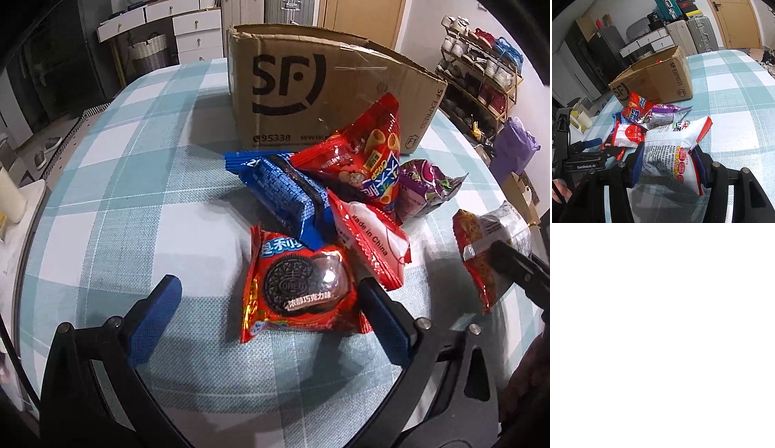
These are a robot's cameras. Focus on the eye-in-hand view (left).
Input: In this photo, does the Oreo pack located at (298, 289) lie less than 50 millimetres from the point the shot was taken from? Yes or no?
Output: No.
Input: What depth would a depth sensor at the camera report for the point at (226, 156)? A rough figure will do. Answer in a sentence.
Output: The depth is 128 millimetres.
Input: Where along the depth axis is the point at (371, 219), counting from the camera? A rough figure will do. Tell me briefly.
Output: About 103 millimetres from the camera.
